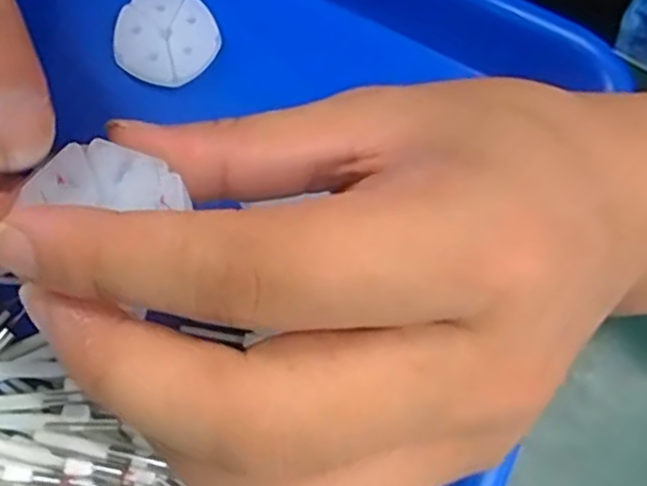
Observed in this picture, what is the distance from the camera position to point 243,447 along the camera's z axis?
0.400 ft

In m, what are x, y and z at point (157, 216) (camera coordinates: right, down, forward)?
(-0.030, -0.005, 0.123)

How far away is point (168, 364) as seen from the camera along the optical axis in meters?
0.126

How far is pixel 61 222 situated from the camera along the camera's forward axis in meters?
0.123

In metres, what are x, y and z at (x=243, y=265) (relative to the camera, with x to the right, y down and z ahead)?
(-0.014, 0.003, 0.115)

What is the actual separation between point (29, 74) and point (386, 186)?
0.246 feet

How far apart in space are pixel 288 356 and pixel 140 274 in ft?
0.097

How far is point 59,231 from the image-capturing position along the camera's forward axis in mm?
122

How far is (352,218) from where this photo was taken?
4.86 inches

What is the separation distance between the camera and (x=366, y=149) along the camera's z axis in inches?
6.35

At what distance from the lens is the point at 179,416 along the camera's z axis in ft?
0.402

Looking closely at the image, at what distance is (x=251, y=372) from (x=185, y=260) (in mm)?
23

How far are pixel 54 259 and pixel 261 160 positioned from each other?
56mm

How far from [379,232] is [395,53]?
18.5cm

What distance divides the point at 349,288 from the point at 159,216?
35 mm

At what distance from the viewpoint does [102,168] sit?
15.3 centimetres

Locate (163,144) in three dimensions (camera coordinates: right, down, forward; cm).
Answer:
(-3.7, -2.3, 15.9)

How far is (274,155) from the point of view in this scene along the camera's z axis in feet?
0.527
